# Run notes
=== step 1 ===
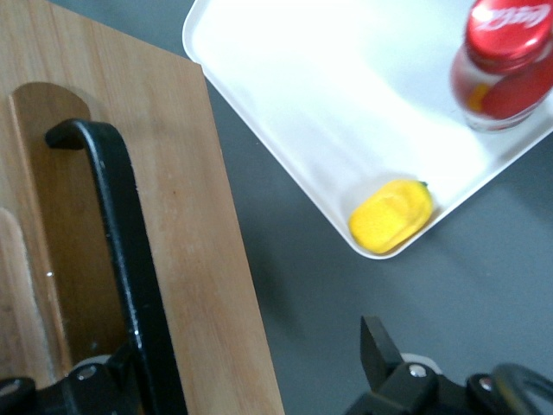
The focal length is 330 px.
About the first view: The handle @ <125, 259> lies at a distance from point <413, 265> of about 27.8 cm.
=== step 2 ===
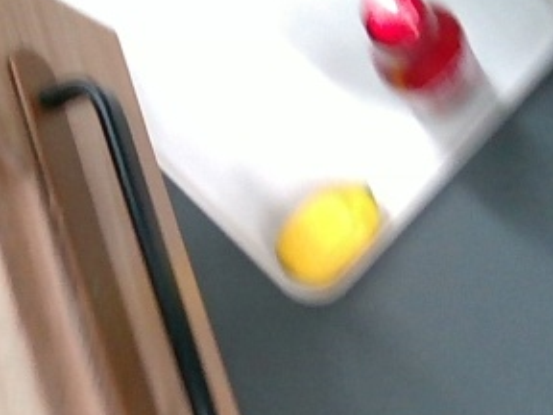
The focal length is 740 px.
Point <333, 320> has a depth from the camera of 54.0 cm.
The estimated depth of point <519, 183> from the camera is 50.4 cm.
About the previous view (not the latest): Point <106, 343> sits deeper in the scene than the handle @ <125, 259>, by 2.0 cm.
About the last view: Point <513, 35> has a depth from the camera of 50.7 cm.
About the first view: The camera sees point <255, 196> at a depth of 40.7 cm.
